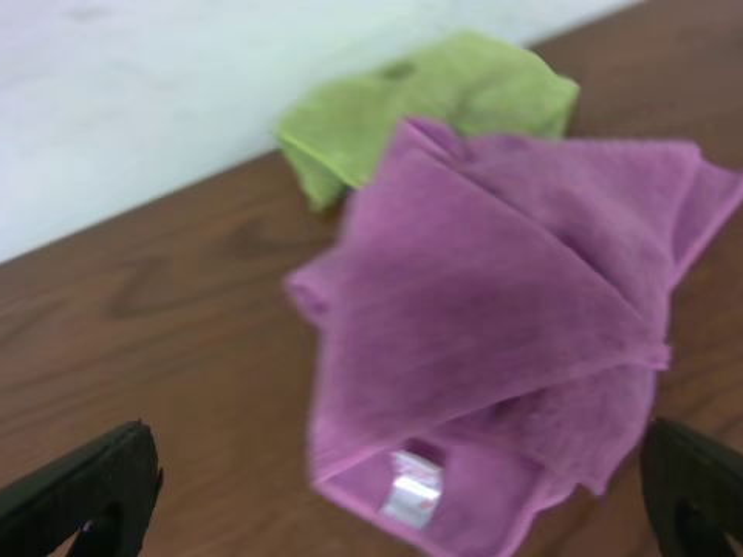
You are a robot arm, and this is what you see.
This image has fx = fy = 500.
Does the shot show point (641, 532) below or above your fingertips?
Below.
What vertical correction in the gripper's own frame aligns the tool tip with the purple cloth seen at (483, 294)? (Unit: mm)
25 mm down.
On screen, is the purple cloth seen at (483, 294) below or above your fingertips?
Above.
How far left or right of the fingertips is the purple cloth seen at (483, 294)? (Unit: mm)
38 mm right.
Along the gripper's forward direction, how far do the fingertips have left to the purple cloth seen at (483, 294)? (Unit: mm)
Approx. 120 mm.
